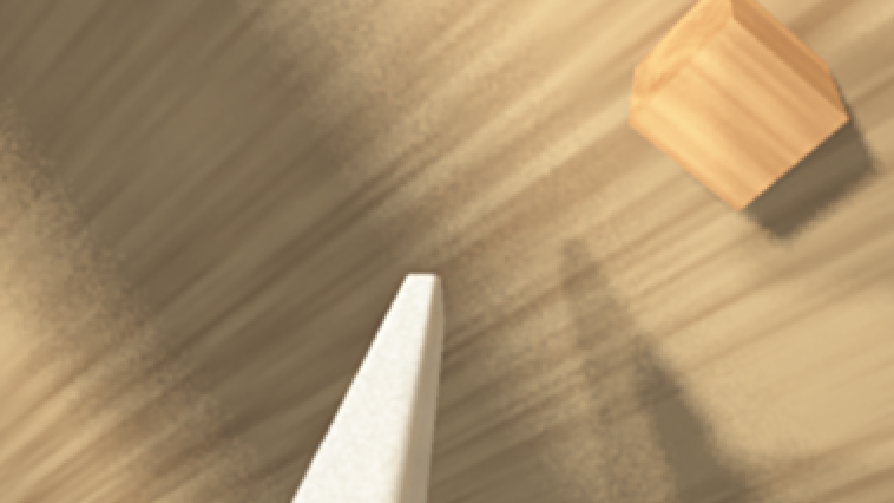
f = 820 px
If the hand keeps moving straight where it points, how far until the fingertips are level with the surface at (652,419), in centimetres? A rough figure will do.
Answer: 5
Tell the distance of the fingers tips to the block. (Unit: centimetres) A rough figure will do.
Answer: 4
